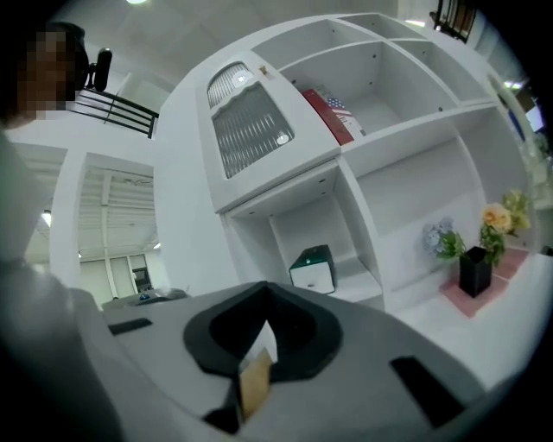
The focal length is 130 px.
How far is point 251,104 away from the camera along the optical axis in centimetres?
26.6

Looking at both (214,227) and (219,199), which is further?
(214,227)

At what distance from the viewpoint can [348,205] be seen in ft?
0.873

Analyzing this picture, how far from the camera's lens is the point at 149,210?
2.209 metres

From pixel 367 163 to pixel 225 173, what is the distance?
1.199 ft

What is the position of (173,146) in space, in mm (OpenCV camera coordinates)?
(-885, -677, 922)

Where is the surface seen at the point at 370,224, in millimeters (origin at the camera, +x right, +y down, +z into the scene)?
(164, 5, 187)

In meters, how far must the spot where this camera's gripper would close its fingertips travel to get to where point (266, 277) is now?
0.267

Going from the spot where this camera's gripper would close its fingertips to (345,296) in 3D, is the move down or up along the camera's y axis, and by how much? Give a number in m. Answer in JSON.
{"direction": "down", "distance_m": 0.089}

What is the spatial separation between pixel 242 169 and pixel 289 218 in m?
0.275

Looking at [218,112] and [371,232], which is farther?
[218,112]

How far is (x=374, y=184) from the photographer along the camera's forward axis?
37.6 cm

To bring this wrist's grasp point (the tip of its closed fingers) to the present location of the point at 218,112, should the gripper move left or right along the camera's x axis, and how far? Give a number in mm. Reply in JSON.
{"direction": "left", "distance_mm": 154}

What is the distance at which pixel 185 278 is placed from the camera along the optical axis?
2.713 feet

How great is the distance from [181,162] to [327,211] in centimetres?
106.3

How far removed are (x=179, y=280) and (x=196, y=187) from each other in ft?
2.447

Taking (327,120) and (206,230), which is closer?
(327,120)

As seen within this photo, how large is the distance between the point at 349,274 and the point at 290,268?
157 millimetres

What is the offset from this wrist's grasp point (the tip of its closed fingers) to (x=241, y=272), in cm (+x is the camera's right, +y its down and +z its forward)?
(-6.2, 6.6, 18.3)

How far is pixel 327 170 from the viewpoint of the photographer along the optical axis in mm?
217

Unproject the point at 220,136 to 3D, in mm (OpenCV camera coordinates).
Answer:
(-136, -228, 305)

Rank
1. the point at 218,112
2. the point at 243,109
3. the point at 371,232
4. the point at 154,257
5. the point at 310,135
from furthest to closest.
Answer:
1. the point at 154,257
2. the point at 218,112
3. the point at 243,109
4. the point at 310,135
5. the point at 371,232

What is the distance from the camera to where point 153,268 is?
3929 mm

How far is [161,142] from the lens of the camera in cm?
108.2

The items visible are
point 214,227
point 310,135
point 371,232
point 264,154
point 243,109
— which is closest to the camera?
point 371,232

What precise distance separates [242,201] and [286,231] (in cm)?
25.9

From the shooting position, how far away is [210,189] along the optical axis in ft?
1.014
